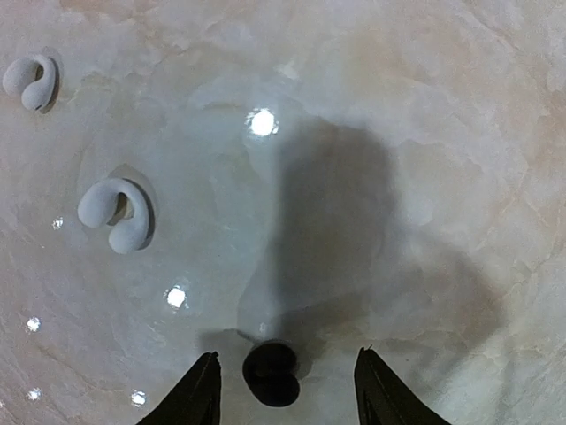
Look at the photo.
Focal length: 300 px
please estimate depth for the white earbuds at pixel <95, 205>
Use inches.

3.6 in

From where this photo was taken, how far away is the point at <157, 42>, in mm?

90 mm

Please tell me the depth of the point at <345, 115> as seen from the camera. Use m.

0.093 m

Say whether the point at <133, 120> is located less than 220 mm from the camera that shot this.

yes

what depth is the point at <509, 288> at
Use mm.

102 mm

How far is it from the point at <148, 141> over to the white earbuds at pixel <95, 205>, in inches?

1.2 in

